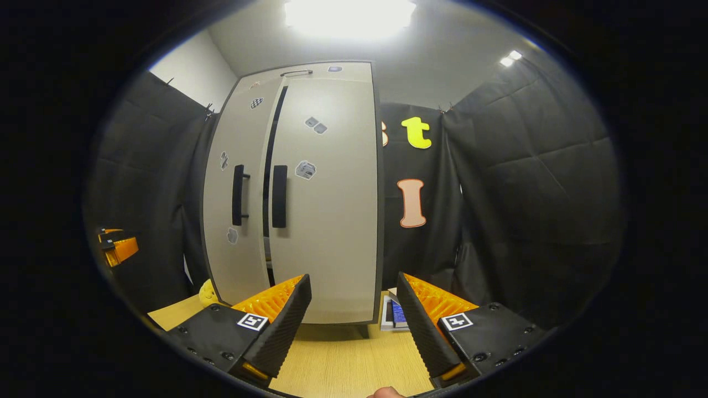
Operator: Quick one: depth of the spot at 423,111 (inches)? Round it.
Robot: About 43 inches.
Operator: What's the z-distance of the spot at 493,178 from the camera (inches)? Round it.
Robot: About 27 inches.
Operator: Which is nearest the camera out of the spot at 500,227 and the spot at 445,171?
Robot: The spot at 500,227.
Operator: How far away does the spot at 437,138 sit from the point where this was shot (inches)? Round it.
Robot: About 42 inches.
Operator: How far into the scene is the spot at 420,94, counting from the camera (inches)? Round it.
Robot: About 43 inches.
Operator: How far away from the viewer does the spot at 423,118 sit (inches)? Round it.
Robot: About 43 inches.
